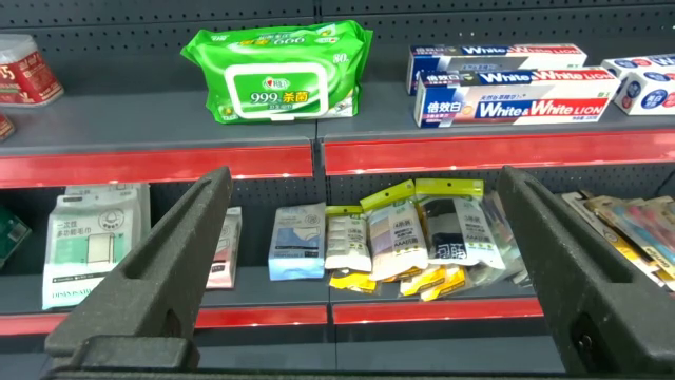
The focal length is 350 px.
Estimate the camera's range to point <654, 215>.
88.6 centimeters or so.

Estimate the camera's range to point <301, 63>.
38.8 centimeters or so.

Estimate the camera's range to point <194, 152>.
42.6 centimeters or so.

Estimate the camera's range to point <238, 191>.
86.7 centimeters or so.

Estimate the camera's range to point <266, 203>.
89.4 centimeters or so.

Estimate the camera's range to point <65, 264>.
73.9 centimeters or so.

